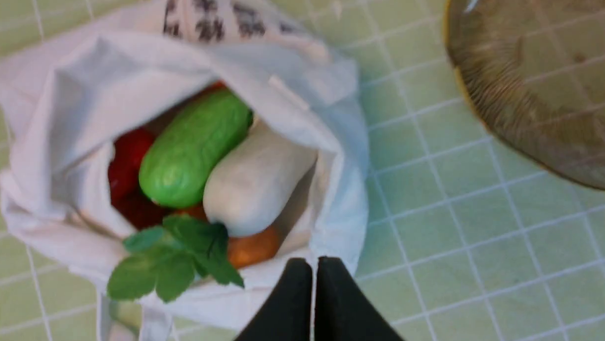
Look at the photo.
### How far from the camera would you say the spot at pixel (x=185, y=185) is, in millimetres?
282 millimetres.

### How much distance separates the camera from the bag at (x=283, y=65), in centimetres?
27.4 centimetres.

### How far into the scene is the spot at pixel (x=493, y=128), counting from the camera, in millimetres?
355 millimetres.

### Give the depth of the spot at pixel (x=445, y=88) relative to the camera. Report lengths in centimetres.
38.7 centimetres.

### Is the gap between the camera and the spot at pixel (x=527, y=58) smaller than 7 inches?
No.

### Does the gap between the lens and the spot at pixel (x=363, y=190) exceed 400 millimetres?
No.

